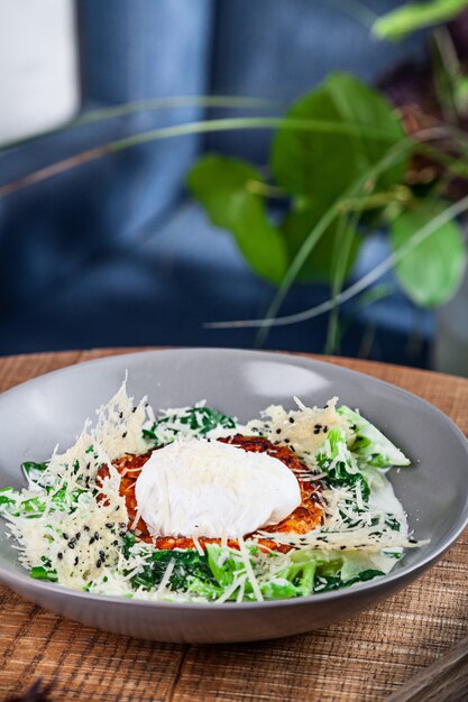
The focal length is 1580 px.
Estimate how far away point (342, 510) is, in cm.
67.3
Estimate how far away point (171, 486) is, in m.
0.672
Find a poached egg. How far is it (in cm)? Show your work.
Pixel: (213, 490)
Edges: (136, 490), (300, 491)
Size in the image = √((300 − 136)² + (491 − 490)²) = 164 px
True size ≈ 6.9 cm
Distance = focal length × true size ÷ size in the image = 1580 × 6.9 ÷ 164 = 66.5 cm
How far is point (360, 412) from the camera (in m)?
0.763
